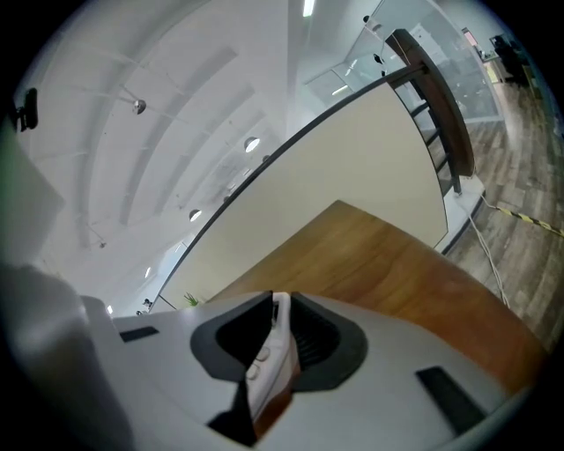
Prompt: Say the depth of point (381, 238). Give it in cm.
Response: ~20.0cm

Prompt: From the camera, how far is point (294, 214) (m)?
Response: ~0.474m

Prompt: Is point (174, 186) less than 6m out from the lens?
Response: yes

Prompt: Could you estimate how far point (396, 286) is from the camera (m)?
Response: ~0.126m

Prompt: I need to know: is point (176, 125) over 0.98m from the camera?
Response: yes

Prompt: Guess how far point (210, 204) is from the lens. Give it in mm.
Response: ~5037mm

